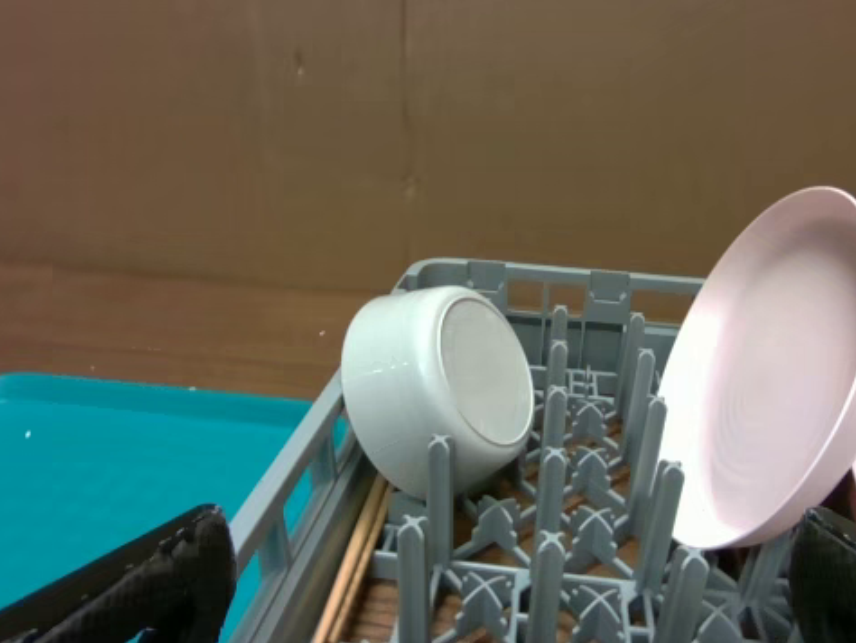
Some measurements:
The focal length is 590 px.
jaw tips to the dish rack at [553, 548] forward along the tool axis (centimeters):
8.1
the white bowl at [436, 371] forward offset from fingertips along the gripper's pointing direction (centimeters):
16.4
end effector lateral offset to the white bowl at [436, 371] (centimeters):
left by 3.5
the dish rack lateral position vs fingertips (centimeters):
right by 1.5
